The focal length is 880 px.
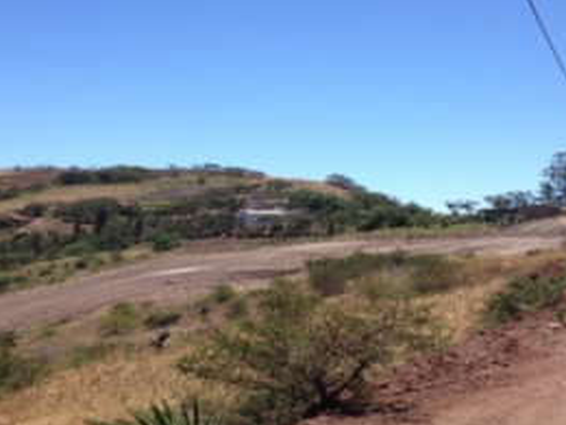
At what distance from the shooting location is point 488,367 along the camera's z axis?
10.7 metres

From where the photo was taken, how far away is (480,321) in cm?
1564

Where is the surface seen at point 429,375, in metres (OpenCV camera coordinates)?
(1.70, 1.89, 10.29)

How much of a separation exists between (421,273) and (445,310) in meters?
12.0

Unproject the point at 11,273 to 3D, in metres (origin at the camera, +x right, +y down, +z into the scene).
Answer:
(-20.49, 4.60, 66.69)

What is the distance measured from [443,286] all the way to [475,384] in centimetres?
2001

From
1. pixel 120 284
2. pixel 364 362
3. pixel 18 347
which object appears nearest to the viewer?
pixel 364 362

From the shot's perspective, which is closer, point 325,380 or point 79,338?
point 325,380

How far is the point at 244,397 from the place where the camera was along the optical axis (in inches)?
379

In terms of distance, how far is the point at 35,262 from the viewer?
2992 inches

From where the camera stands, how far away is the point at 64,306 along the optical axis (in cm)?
4385

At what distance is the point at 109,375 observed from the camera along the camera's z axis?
19.9 meters

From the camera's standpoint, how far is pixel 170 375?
16484 mm

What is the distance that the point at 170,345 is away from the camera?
24.2 m

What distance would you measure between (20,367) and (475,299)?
1165cm

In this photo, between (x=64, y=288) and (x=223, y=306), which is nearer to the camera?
(x=223, y=306)

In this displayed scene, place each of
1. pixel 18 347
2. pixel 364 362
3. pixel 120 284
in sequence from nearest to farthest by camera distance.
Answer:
pixel 364 362 < pixel 18 347 < pixel 120 284

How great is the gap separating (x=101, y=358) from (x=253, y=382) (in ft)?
52.5

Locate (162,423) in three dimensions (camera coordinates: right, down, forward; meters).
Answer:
(-1.11, 1.93, 8.10)

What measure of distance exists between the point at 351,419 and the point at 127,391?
8.35 metres

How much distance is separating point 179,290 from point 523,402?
118 feet

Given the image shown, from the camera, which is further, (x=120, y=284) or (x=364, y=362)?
(x=120, y=284)

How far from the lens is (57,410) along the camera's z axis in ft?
52.8
